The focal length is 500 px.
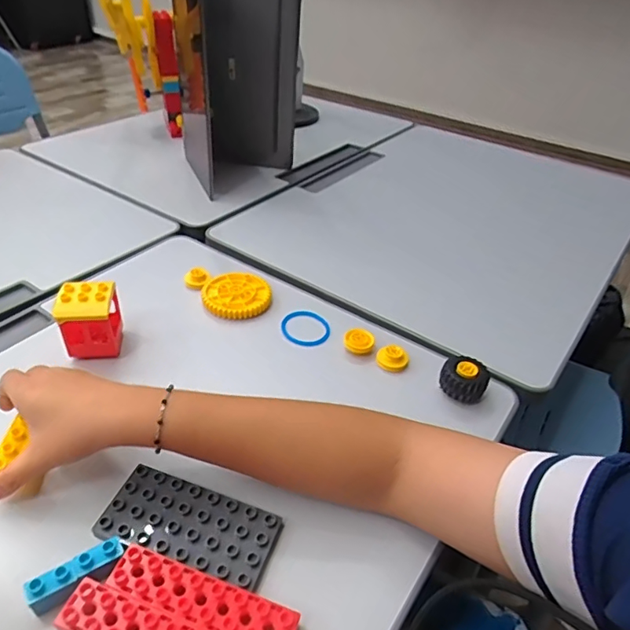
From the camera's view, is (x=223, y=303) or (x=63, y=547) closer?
(x=63, y=547)

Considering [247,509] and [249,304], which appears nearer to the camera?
[247,509]

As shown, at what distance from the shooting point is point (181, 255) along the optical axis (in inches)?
26.38

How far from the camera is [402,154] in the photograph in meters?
1.028

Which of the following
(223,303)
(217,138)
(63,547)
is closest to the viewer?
(63,547)

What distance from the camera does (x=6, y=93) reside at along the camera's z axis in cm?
137.3

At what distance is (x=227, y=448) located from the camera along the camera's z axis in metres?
0.361

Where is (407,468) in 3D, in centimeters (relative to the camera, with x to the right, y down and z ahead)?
(6.4, 10.9, 35.0)

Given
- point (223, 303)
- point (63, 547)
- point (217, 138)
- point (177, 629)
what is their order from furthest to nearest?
point (217, 138), point (223, 303), point (63, 547), point (177, 629)

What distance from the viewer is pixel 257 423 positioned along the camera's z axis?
1.189 ft

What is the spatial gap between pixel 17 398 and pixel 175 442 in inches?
4.95

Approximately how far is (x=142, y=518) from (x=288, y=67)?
71.2cm

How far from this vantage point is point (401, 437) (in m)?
0.363

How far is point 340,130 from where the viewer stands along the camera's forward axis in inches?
44.24

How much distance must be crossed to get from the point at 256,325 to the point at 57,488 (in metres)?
0.260

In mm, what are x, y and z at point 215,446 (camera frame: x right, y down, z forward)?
(-74, 97, 357)

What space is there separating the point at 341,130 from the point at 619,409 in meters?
0.764

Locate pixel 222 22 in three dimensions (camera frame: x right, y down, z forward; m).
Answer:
(-0.145, -0.450, 0.798)

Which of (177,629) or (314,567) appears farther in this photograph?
(314,567)

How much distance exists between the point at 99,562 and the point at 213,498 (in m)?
0.090

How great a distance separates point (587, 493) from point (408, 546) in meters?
0.154

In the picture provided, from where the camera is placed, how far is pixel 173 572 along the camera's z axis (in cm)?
32.1

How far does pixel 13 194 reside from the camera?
2.682 ft
